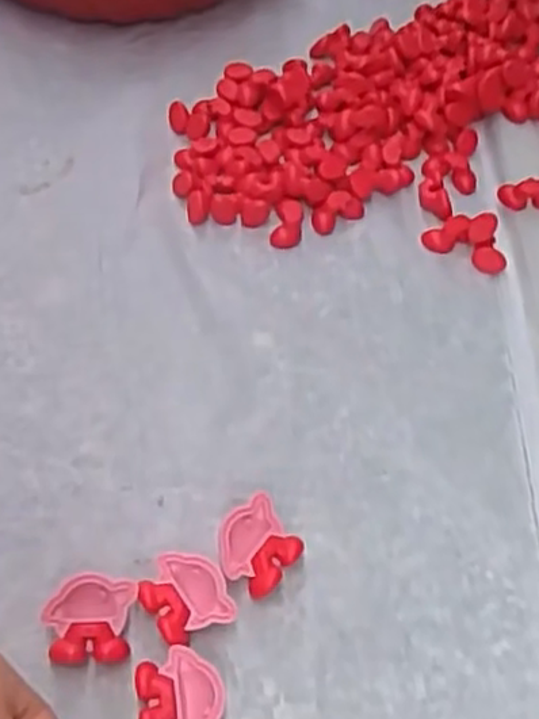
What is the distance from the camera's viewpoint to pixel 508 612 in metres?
0.384

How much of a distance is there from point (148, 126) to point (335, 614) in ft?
0.930

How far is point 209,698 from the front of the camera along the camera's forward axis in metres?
0.334

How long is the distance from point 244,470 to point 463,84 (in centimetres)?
27.5

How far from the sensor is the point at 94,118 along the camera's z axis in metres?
0.482

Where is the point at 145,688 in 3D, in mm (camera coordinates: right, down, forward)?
(-49, 128, 332)

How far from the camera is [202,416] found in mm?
401

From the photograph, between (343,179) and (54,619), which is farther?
(343,179)

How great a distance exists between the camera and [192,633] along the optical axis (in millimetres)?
352

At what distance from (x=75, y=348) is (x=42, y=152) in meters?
0.129

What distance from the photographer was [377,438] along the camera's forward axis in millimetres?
413

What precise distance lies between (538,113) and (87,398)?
31.4 centimetres

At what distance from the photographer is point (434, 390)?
432mm

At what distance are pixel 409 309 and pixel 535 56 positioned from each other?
19.4 centimetres

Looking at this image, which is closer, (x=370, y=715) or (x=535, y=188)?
(x=370, y=715)

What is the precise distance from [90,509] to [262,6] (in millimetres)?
352

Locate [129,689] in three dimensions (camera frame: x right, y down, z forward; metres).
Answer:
(-0.057, 0.132, 0.341)

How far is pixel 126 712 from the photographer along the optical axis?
1.109 feet

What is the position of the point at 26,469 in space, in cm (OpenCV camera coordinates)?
(-11.0, 4.9, 37.7)

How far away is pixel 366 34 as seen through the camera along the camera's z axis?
539mm
